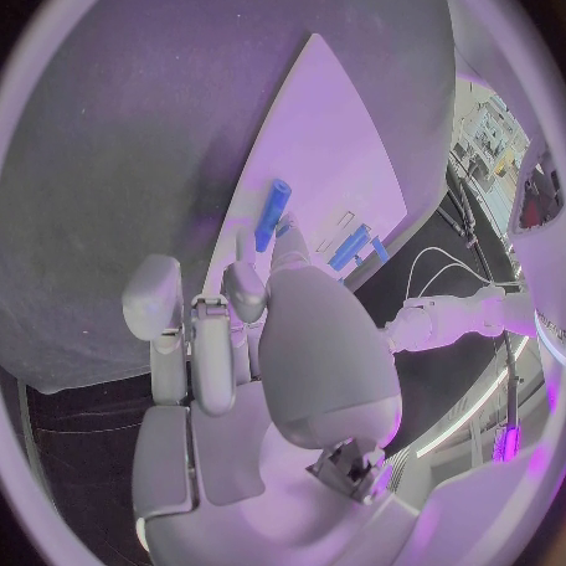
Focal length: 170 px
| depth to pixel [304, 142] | 3.8 in |
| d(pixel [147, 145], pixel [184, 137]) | 0.7 in |
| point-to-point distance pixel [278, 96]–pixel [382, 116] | 3.9 in |
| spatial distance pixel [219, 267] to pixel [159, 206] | 3.0 in |
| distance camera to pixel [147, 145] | 2.1 in |
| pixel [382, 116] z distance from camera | 4.0 in |
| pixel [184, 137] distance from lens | 2.4 in |
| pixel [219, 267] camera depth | 5.9 in |
